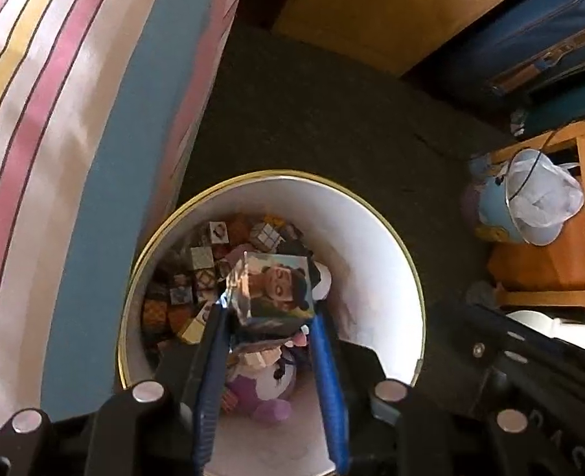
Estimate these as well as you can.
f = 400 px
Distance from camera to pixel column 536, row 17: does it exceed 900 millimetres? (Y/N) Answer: N
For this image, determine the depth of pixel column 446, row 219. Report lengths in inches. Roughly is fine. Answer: 37 inches
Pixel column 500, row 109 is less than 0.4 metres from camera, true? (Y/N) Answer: N
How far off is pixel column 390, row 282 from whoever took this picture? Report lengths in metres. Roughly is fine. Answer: 0.35 metres
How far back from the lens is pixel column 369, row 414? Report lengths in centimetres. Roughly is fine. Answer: 8 centimetres
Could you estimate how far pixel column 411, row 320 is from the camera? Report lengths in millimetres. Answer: 331 millimetres
